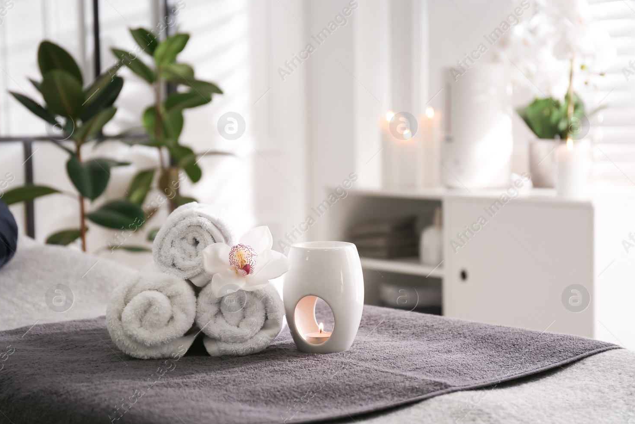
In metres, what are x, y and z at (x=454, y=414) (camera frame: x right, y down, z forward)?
(0.14, 0.20, 0.63)

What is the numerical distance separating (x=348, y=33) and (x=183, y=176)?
87cm

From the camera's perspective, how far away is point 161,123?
6.64 feet

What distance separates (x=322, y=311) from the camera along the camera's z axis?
106cm

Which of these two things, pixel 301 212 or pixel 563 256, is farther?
pixel 301 212

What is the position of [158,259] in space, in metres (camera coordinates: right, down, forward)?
(-0.21, 0.06, 0.84)

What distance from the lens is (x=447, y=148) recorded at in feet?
6.80

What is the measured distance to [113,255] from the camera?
2.12m

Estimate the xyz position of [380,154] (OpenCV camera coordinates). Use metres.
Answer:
(0.27, -0.24, 2.68)

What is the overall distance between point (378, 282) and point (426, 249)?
0.85 ft

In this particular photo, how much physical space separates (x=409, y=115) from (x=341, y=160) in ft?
1.11

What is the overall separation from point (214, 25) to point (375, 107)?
2.38ft

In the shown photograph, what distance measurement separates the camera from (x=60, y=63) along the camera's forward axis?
1.70 m

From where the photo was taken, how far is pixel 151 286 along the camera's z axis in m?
0.82

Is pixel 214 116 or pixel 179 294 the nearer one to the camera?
pixel 179 294

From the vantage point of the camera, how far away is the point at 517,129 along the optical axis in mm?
2343

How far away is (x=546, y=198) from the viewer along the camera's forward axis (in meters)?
1.74

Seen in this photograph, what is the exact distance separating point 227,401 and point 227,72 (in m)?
1.96

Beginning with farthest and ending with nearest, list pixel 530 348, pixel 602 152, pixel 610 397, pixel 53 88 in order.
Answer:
pixel 602 152, pixel 53 88, pixel 530 348, pixel 610 397

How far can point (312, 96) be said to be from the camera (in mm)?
2715

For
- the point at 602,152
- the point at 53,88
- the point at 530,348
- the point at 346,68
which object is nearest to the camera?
the point at 530,348

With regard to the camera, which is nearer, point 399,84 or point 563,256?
point 563,256

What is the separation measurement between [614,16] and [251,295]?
1799 millimetres
